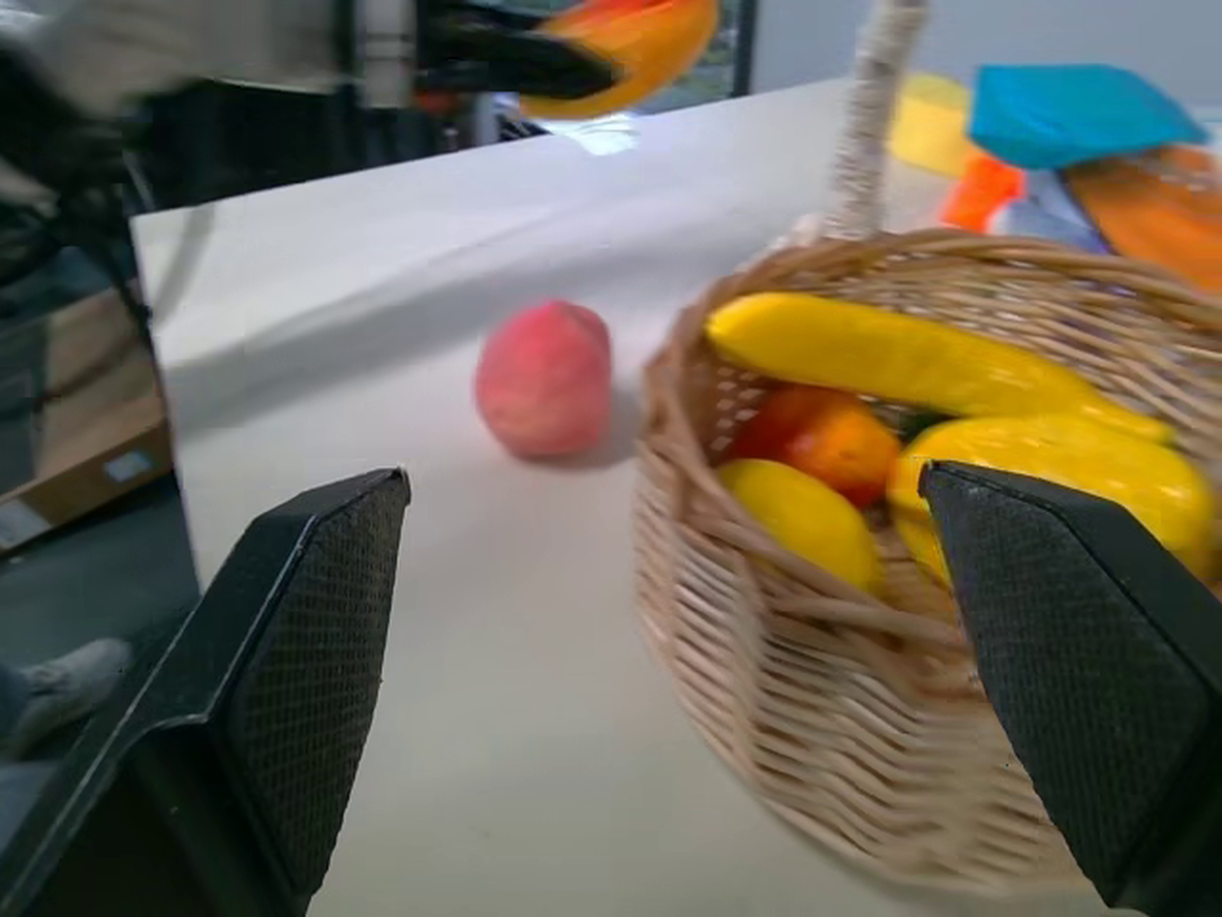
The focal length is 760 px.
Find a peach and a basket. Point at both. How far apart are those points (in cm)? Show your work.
Peach: pixel (545, 363), depth ~ 31.9 cm
Basket: pixel (842, 702), depth ~ 17.0 cm
Gap in the image plane ~ 12.3 cm
Depth gap = 31.9 - 17.0 = 14.9 cm
Straight-line distance = sqrt(gap in the image plane**2 + depth gap**2) = sqrt(12.3**2 + 14.9**2) = 19.3 cm
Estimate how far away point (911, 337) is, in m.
0.269
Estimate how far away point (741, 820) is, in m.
0.217
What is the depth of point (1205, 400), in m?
0.237
